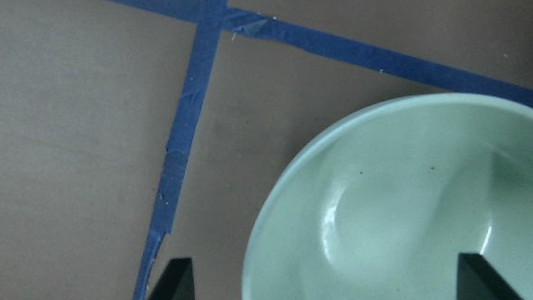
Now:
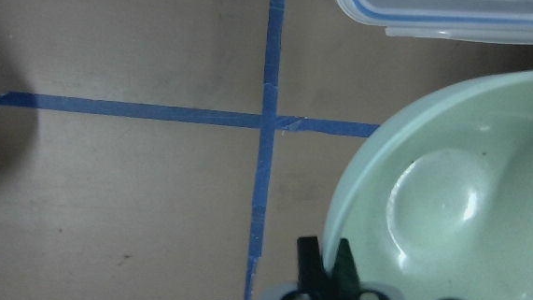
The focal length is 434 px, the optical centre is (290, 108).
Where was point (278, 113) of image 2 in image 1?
[230, 3]
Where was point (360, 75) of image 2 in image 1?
out of view
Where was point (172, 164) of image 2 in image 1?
[42, 60]
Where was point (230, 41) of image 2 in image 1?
out of view
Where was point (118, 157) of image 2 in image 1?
out of view
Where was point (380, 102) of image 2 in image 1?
[398, 13]
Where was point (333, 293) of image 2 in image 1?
on the gripper
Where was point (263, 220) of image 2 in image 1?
[181, 176]
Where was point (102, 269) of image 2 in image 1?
out of view
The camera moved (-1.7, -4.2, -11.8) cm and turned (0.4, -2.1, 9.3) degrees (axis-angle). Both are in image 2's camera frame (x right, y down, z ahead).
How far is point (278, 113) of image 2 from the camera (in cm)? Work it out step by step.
In image 1: (230, 3)
Lens distortion: small
Corrected for the turn = (230, 3) rotated by (-0.4, 2.1, -9.3) degrees = (230, 16)
Parallax in y = 16 - 113 = -97 px
Pixels from centre = 16 - 108 = -92 px
Depth = (focal length * move down - pixels from centre * move ahead) / parallax = (434 * (-4.2) - (-92) * (-11.8)) / (-97) = (-1822.8 - 1085.6) / (-97) = -2908.4 / (-97) = 30.0 cm
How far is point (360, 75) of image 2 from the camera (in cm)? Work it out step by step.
In image 1: out of view, so can't triangulate
Depth by eye ~ 29.8 cm
